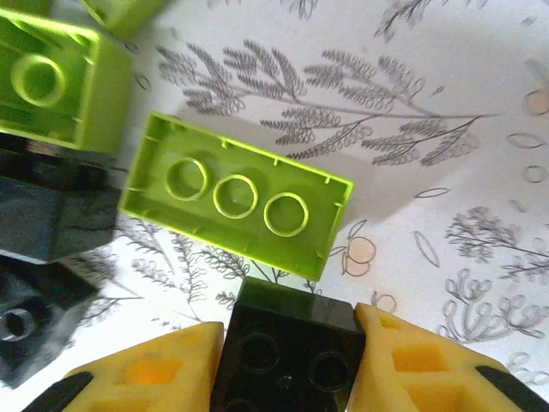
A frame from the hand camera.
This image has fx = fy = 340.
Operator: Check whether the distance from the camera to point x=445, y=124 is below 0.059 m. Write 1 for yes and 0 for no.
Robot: 0
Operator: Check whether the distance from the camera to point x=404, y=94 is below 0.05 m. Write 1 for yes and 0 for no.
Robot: 0
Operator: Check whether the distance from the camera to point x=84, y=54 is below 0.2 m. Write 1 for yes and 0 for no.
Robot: 1
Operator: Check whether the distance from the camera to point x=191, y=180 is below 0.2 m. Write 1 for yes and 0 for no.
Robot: 1
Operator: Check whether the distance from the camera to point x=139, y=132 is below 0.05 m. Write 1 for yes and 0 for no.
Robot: 0
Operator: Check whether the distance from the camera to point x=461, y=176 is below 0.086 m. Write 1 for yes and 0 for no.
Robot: 0
